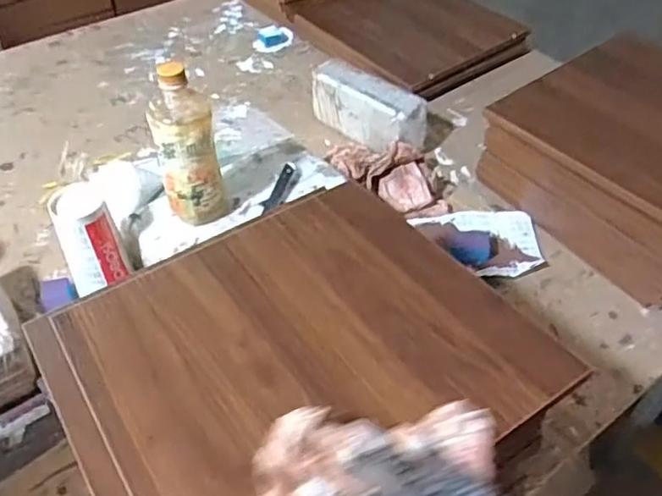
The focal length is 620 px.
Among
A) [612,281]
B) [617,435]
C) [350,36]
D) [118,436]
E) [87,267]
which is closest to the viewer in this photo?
[118,436]

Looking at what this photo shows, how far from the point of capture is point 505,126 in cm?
89.2

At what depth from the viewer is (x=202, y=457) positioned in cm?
44.1

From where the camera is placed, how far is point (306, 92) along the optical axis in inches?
47.13

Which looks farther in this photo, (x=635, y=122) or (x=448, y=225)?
(x=448, y=225)

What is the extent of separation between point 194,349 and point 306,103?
74.9 centimetres

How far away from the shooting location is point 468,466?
418 mm

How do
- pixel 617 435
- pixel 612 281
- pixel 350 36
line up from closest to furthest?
pixel 612 281 → pixel 350 36 → pixel 617 435

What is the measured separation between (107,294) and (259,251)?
5.68 inches

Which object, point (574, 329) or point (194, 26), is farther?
point (194, 26)

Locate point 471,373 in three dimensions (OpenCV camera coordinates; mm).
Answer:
(110, 98, 483)

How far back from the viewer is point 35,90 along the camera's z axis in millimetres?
1200

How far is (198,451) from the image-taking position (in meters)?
0.445

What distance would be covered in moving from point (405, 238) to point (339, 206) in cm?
8.5

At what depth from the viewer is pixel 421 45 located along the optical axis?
1.233m

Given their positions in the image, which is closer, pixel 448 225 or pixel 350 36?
pixel 448 225

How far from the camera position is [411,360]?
495mm

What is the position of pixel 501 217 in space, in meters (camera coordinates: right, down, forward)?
(0.259, -0.047, 0.943)

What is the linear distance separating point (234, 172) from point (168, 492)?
53.5 centimetres

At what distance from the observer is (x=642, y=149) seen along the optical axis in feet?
2.600

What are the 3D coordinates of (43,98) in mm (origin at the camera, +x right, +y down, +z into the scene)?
(-545, -283, 1177)

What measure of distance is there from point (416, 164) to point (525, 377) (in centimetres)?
56.6

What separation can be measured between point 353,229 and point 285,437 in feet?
0.832
